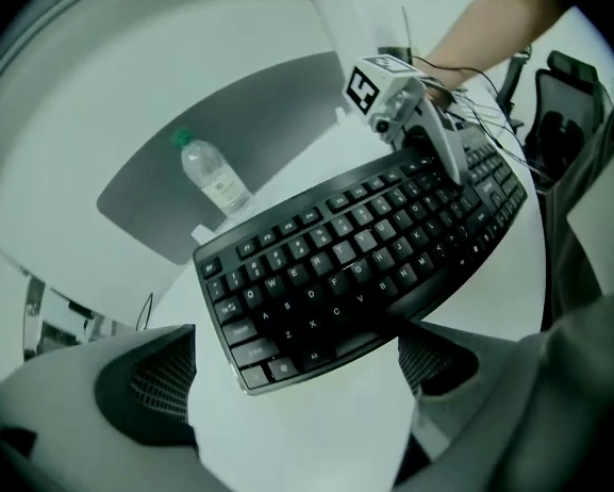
Operator: what is distance of the spot at pixel [411, 125] to the camera
(A) 1.9 in
(B) 6.0 in
(C) 3.4 in
Robot: B
Operator: Estimate the camera's range to the spot at pixel [350, 116].
(A) 4.7 in
(B) 9.8 in
(C) 20.4 in
(D) 42.5 in
Robot: C
Operator: Which would the camera see as farther away: the spot at pixel [339, 114] or the spot at pixel [170, 173]?
(A) the spot at pixel [339, 114]
(B) the spot at pixel [170, 173]
Robot: A
